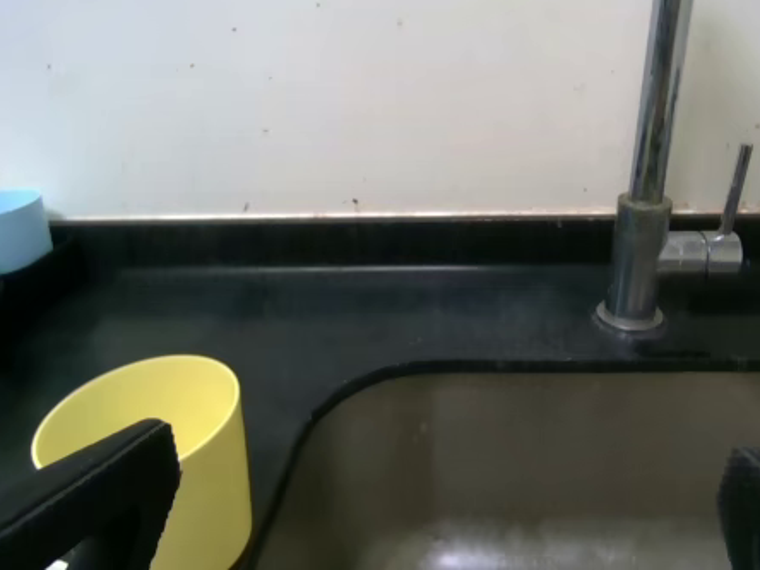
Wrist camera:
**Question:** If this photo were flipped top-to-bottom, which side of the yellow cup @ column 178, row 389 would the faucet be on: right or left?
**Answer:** right

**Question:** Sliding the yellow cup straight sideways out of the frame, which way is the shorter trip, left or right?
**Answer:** left

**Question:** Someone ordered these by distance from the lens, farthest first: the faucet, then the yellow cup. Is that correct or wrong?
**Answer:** correct

